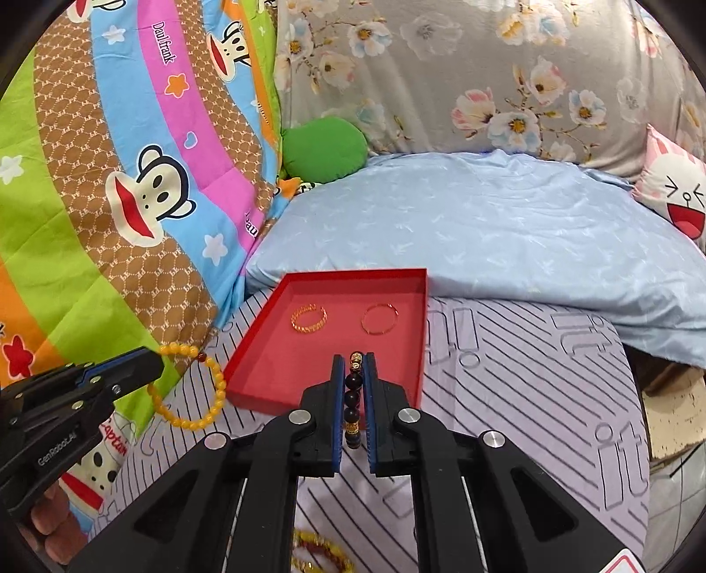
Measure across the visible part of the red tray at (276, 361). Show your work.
Real size ≈ 25.4 cm
Opposite edges: (239, 345), (425, 339)
Size in pixels = √((425 − 239)² + (345 − 339)²) = 186 px
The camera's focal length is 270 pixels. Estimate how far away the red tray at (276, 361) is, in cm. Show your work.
Distance = focal length × real size / size in pixels = 270 × 25.4 / 186 = 36.9 cm
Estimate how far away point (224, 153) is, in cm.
53.6
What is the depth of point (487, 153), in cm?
88.4
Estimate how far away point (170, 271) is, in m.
0.396
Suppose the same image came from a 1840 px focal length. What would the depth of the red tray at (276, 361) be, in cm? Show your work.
Distance = focal length × real size / size in pixels = 1840 × 25.4 / 186 = 251.3 cm
